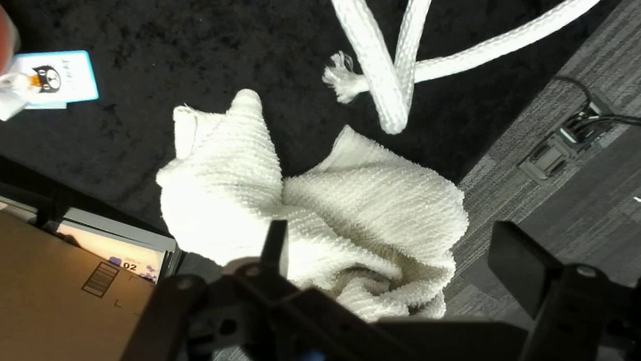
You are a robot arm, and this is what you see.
- What's the range from the camera to the black-draped bench at (x=127, y=117)? Answer in a sentence.
- Looking through the camera, the black-draped bench at (x=127, y=117) is about 271 mm away.
- What's the as-the-crow-flies distance from the black-draped bench at (x=127, y=117) to the cream ribbed towel at (x=318, y=215)? Answer in a sentence.
- The distance separating the black-draped bench at (x=127, y=117) and the cream ribbed towel at (x=318, y=215) is roughly 154 mm.
- Could you estimate how far the cream ribbed towel at (x=318, y=215) is from the camera? Answer in a sentence.
- In this image, the depth of the cream ribbed towel at (x=318, y=215) is roughly 269 mm.
- How far does the camera sit from point (x=284, y=348)? Answer in a sentence.
- The depth at point (x=284, y=348) is 95 mm.
- Tell me if point (x=485, y=344) is beyond 150 mm from the camera. Write 1 for yes and 0 for no.
- 0
- Of the two, point (x=66, y=269) and point (x=339, y=106), which one is farther back? Answer in a sentence.
- Of point (x=66, y=269) and point (x=339, y=106), the more distant from the viewpoint is point (x=66, y=269).
